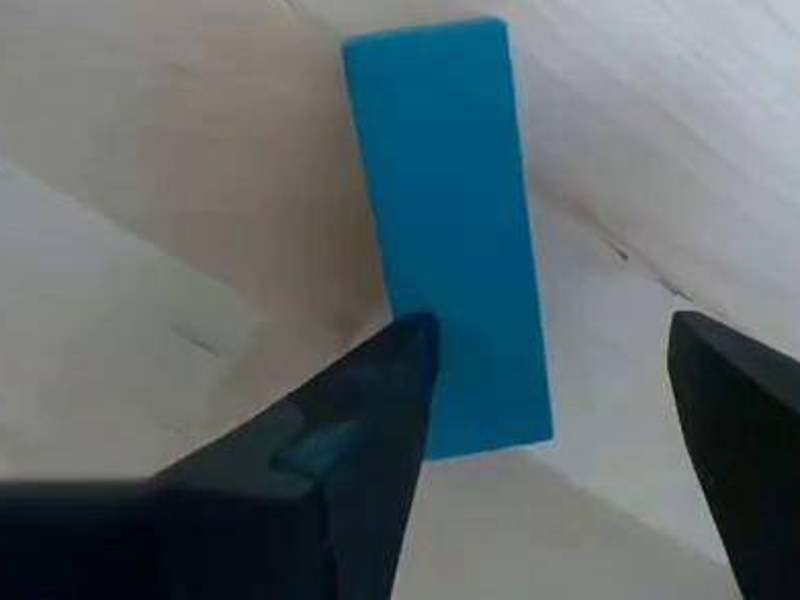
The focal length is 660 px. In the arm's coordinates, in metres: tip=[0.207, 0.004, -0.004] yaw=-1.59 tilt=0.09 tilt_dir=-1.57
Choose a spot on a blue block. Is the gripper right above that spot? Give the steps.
Blue block: pixel (447, 232)
Where the gripper would land: (548, 311)
Offset right in the picture ≈ -0.018 m
Offset up in the picture ≈ 0.021 m
Picture right, in the arm's axes = (cos(yaw), sin(yaw)) = (cos(-1.59), sin(-1.59)) = (-0.019, -1.000)
Picture up, in the arm's axes = (-sin(yaw), cos(yaw)) = (1.000, -0.019)
Move = offset right × picture right + offset up × picture up = -0.018 × (-0.019, -1.000) + 0.021 × (1.000, -0.019) = (0.021, 0.018) m
New position = tip + move = (0.207, 0.004) + (0.021, 0.018) = (0.228, 0.022) m
Length of the move = √(0.021² + 0.018²) = 0.028 m
Lined up (within 0.02 m)? 0.028 ≥ 0.02, so no
